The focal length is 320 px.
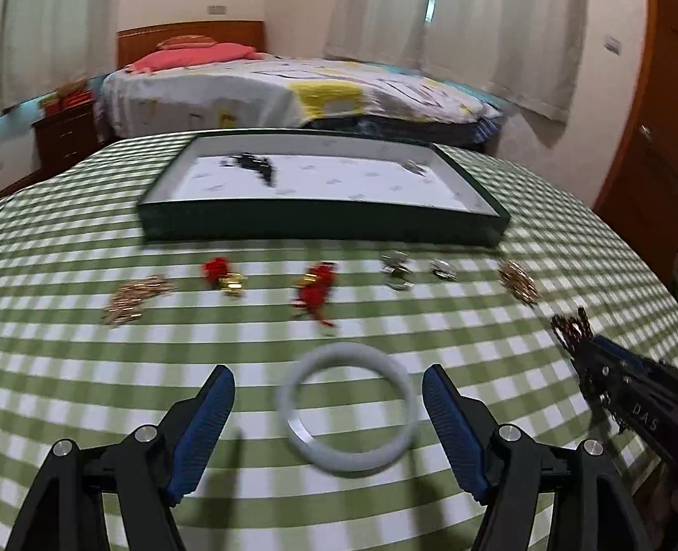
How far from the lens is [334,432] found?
134mm

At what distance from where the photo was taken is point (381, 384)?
0.518 ft

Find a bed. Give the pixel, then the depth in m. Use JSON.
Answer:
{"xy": [299, 93], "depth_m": 0.567}

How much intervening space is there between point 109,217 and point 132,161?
0.582 ft

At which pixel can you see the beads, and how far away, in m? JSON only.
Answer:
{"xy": [570, 326], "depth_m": 0.203}

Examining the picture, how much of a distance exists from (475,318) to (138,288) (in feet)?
0.768

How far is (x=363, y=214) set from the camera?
0.241m

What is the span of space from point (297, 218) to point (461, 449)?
196 mm

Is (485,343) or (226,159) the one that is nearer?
(485,343)

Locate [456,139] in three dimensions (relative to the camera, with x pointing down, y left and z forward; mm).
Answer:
(-598, -516, 1227)

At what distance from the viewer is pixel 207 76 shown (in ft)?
2.318

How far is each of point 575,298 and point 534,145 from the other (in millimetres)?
1646

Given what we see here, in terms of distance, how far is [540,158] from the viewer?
4.664 ft

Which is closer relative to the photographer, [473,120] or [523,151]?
[473,120]

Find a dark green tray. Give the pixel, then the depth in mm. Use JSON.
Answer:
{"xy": [325, 222], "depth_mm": 241}

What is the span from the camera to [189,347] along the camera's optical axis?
0.520 ft

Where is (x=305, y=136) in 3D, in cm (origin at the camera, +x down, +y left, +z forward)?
(-18.3, 4.3, 38.7)

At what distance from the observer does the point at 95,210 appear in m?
0.259

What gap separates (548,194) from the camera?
47.4cm

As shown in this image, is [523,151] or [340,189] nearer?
[340,189]

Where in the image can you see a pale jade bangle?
[346,410]
